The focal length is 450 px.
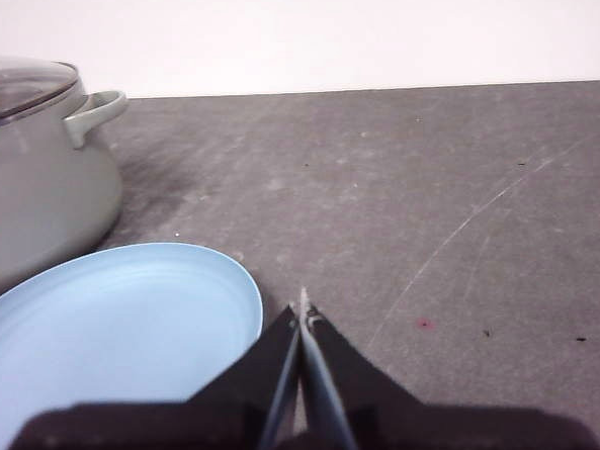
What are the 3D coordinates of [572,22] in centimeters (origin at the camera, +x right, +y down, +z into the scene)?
(36.8, -27.4, 61.8)

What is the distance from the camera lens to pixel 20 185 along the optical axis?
12.60 inches

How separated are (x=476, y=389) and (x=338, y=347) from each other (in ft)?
0.591

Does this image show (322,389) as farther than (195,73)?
No

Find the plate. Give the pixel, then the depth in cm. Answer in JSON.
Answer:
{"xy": [102, 340], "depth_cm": 30.1}

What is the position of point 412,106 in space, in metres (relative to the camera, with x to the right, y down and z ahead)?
(0.157, -0.166, 0.641)

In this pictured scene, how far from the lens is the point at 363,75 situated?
2.373ft

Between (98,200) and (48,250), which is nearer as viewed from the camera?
(48,250)

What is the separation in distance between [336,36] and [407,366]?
22.61 inches

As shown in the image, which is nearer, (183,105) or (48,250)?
(48,250)

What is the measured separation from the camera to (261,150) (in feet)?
1.871

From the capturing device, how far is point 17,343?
30.5cm

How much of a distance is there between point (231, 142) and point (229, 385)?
1.793 ft

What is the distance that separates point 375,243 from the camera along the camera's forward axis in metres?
0.372

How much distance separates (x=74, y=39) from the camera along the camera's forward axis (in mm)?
807

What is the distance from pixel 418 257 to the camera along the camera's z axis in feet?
1.147

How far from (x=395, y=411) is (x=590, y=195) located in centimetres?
41.6

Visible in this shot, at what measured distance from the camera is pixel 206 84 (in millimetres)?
796
